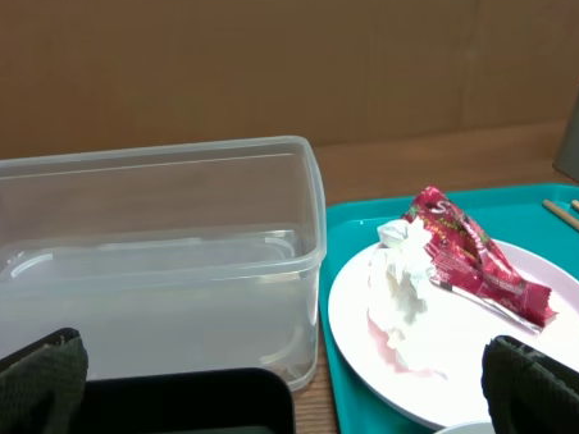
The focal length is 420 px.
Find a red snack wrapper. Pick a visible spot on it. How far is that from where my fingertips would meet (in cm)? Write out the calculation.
Where the fingertips would meet: pixel (282, 352), depth: about 9.5 cm
Red snack wrapper: pixel (474, 269), depth: about 32.2 cm
Forward = object depth - fingertip depth = 32.2 - 9.5 = 22.7 cm
Right of the fingertips: about 14.7 cm
Down from the fingertips: about 1.6 cm
Distance = sqrt(forward^2 + right^2 + down^2) = sqrt(22.7^2 + 14.7^2 + 1.6^2) = 27.1 cm
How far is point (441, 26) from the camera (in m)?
0.552
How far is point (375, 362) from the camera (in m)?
0.274
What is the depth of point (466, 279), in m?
0.321
